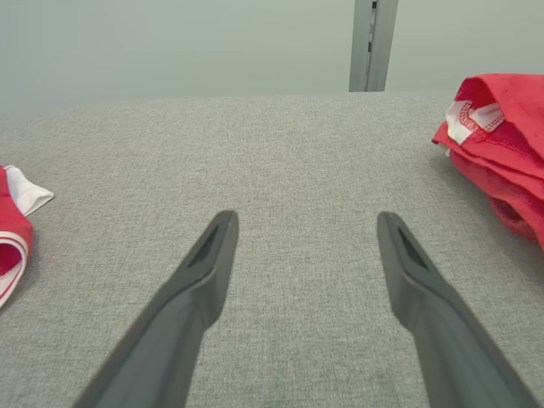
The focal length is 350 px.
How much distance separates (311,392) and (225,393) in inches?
1.47

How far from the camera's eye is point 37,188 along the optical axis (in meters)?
0.262

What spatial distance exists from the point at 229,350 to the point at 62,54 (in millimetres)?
694

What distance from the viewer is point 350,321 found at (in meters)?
0.169

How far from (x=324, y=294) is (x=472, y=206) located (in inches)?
4.80

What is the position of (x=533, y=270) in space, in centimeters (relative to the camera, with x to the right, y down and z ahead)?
(14.7, 3.8, 18.0)

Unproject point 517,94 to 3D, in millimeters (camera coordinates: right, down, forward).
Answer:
(152, -68, 198)

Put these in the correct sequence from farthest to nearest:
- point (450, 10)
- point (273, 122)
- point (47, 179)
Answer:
point (450, 10) → point (273, 122) → point (47, 179)

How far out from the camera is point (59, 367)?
6.49 inches

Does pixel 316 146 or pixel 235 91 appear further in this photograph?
pixel 235 91

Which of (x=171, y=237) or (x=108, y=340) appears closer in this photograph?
(x=108, y=340)

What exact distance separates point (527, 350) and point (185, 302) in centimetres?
16.6

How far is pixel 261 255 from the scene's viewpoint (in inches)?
8.00

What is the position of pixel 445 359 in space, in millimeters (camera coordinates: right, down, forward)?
(33, 29, 62)

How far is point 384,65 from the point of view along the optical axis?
0.654 metres

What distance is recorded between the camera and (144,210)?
0.240 metres

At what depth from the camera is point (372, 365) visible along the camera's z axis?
0.503 ft

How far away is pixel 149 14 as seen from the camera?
603mm

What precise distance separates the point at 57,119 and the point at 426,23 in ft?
2.001

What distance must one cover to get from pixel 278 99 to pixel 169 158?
156 mm

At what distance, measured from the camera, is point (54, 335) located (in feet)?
0.579

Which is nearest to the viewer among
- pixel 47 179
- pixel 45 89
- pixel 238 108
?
pixel 47 179

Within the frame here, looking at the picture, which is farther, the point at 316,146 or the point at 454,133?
the point at 316,146
